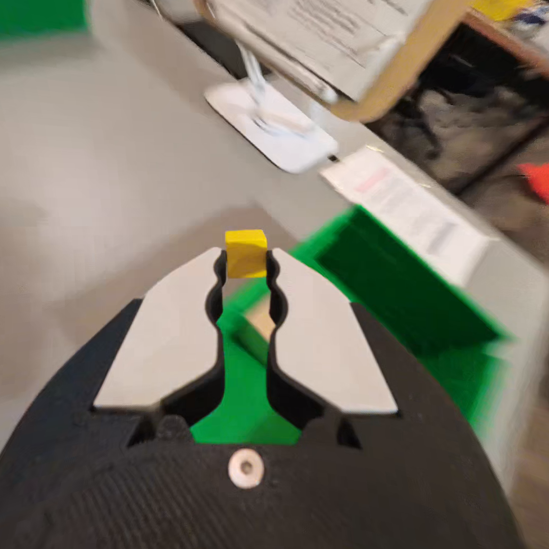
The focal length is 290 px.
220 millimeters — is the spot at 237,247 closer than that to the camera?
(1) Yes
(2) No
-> 1
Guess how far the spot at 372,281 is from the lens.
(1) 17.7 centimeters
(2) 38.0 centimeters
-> 2
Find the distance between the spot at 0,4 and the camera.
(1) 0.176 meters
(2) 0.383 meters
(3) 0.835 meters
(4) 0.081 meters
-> 2
